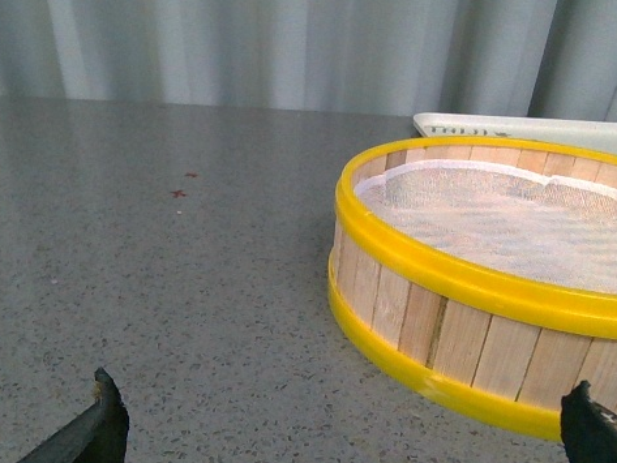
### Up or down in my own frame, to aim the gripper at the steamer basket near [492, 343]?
down

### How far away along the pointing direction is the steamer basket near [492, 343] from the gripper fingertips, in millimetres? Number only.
89

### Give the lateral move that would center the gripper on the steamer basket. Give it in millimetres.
right 69

